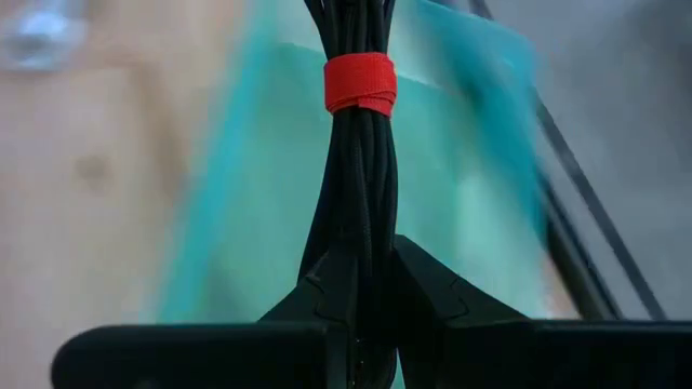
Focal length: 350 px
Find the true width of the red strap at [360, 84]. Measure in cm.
2.0
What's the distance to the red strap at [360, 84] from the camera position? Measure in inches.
3.8
